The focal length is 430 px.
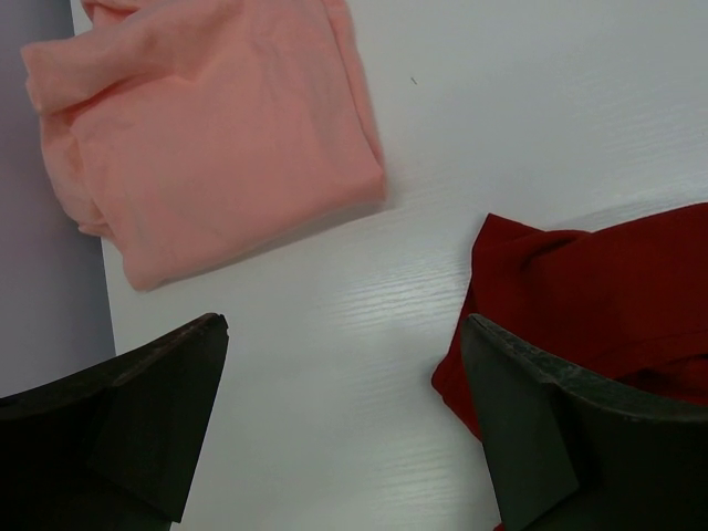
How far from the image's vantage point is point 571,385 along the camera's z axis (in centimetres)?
8.3

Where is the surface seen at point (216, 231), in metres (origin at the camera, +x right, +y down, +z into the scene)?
(-0.097, -0.027, 0.296)

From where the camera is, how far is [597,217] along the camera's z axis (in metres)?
0.263

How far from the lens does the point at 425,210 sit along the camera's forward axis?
0.292 meters

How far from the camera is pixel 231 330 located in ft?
1.054

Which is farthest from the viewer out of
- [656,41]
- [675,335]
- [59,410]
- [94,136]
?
[94,136]

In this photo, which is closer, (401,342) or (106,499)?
(106,499)

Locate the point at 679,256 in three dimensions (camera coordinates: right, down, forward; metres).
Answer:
(0.157, -0.008, 0.208)

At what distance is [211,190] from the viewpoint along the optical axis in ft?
0.960

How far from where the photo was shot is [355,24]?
0.316 meters

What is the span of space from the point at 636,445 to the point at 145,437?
0.307 ft

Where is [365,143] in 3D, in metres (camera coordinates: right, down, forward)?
(0.005, -0.082, 0.278)

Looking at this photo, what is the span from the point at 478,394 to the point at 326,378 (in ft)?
0.609

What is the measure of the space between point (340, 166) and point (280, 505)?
235 millimetres

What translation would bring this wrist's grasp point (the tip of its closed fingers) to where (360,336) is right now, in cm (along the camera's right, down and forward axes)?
(0.8, 2.8, 14.6)

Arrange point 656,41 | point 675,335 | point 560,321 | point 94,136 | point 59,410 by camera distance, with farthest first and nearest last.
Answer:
point 94,136 → point 656,41 → point 560,321 → point 675,335 → point 59,410

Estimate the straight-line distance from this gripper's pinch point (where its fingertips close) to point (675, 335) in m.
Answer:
0.147

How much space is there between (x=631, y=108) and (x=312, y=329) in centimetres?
24.8

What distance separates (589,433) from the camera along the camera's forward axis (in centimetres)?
6.7

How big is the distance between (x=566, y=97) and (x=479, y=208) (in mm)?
89

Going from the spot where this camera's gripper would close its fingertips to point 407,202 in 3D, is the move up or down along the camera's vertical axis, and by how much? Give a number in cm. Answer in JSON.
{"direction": "up", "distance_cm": 6.3}

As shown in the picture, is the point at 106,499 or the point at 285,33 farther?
the point at 285,33

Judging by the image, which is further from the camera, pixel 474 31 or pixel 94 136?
pixel 94 136

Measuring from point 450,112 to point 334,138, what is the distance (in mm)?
82

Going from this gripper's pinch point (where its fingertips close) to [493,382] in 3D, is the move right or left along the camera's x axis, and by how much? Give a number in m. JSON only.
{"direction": "right", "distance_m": 0.042}

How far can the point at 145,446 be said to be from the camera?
9.6 centimetres

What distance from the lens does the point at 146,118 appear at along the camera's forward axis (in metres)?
0.307
